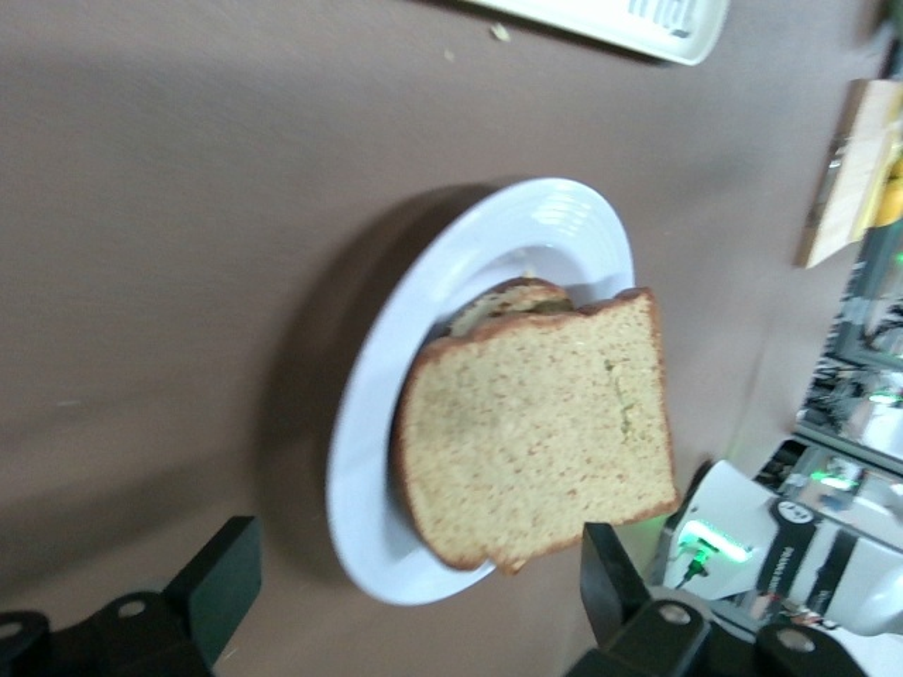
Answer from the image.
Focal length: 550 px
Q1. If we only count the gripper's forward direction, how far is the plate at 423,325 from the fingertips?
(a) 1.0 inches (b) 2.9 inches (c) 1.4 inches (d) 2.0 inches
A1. d

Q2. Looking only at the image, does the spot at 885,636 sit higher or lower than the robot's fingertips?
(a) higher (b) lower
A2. b

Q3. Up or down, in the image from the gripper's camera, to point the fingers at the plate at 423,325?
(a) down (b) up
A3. b

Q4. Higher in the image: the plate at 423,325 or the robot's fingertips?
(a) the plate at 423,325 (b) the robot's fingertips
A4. a

